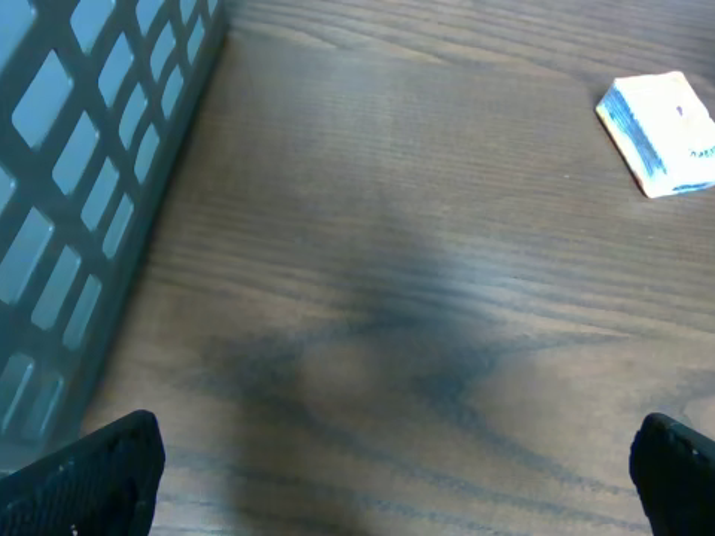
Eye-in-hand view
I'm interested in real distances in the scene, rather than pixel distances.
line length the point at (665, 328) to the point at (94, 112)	27.2 centimeters.
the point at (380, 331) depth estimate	23.1 centimeters.
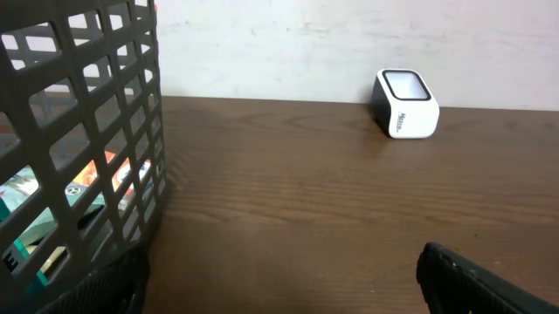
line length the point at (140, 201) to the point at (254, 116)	31.8 centimeters.
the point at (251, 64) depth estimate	55.1 centimeters.
